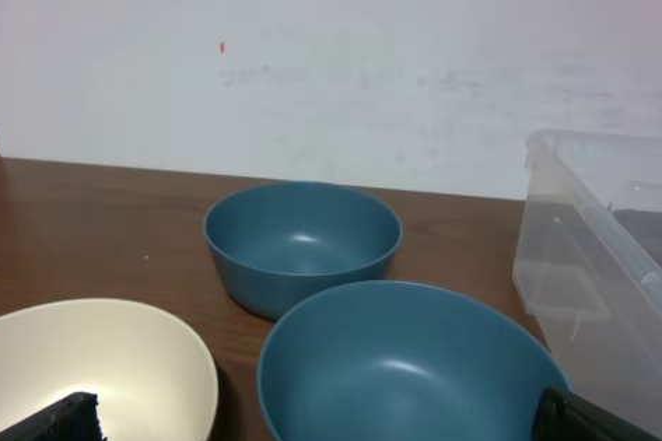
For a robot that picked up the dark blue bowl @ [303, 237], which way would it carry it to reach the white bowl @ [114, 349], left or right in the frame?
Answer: left
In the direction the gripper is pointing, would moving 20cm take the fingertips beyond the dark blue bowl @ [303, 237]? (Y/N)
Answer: N
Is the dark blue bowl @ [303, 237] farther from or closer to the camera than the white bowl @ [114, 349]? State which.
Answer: farther
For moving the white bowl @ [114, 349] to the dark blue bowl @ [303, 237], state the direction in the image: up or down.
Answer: up
